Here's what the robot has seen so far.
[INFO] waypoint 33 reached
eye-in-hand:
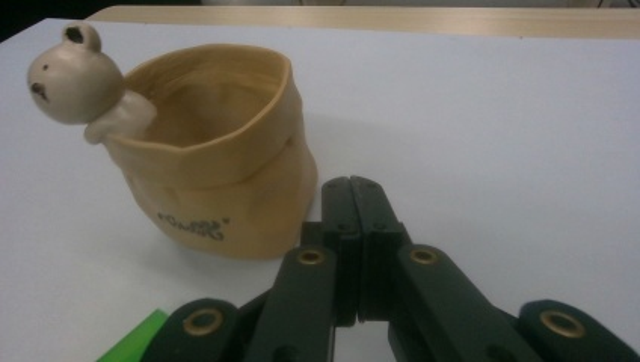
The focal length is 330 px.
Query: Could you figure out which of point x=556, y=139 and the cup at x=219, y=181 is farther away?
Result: Point x=556, y=139, it's more distant.
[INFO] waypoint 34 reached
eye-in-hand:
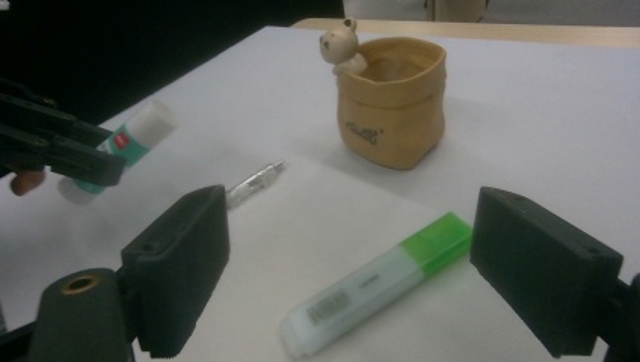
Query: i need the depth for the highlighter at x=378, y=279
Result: Depth: 177 millimetres.
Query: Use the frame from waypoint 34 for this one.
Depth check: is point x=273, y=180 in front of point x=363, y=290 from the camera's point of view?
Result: no
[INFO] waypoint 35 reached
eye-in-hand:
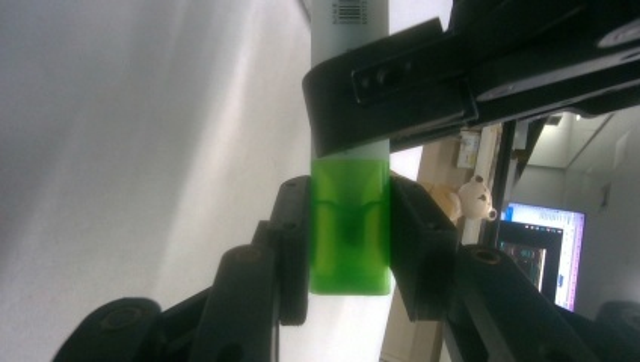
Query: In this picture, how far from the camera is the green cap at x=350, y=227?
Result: Around 84 millimetres.
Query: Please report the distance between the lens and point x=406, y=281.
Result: I'd say 76 millimetres.
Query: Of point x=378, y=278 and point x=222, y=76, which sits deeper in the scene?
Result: Point x=222, y=76 is further away.
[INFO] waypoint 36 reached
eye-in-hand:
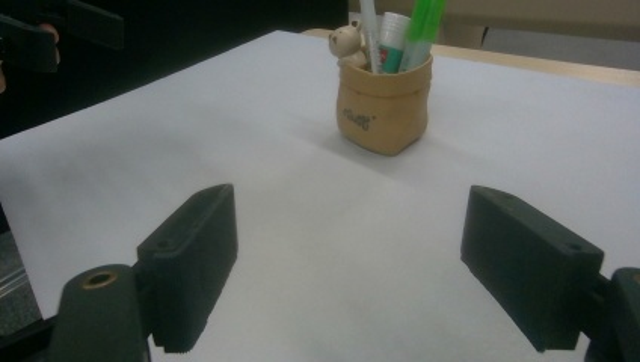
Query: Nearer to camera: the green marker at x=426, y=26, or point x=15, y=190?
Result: The nearer one is the green marker at x=426, y=26.
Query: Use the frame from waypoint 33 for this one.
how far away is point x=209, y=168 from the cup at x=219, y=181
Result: Looks like 7 millimetres.
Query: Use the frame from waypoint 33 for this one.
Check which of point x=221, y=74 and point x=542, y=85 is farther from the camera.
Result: Point x=542, y=85 is the farther one.
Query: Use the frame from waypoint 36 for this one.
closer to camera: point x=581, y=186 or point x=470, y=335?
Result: Looks like point x=470, y=335.
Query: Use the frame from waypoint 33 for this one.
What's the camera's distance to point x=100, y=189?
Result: 210 millimetres or so.
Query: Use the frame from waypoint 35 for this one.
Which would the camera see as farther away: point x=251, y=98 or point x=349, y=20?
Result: Probably point x=251, y=98.
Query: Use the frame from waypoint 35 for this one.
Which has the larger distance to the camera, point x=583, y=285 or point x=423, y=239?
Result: It's point x=583, y=285.
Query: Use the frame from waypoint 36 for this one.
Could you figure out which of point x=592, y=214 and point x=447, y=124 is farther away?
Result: Point x=447, y=124 is further.
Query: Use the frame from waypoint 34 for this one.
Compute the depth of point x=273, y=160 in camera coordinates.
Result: It's about 302 millimetres away.
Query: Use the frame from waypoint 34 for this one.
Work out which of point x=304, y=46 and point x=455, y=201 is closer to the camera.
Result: It's point x=455, y=201.
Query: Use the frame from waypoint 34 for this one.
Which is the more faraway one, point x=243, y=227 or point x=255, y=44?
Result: Point x=255, y=44.
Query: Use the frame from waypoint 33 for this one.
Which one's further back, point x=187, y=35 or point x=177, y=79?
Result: It would be point x=187, y=35.
